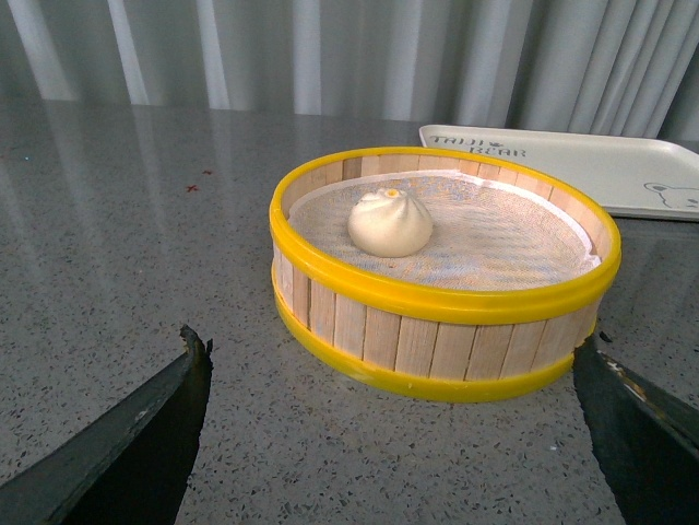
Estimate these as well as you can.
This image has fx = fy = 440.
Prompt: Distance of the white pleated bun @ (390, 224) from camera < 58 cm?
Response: Yes

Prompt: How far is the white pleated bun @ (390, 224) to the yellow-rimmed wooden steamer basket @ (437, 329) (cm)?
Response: 9.6 cm

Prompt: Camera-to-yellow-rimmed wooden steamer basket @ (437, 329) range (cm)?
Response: 20.3 cm

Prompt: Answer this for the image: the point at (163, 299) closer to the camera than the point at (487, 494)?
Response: No

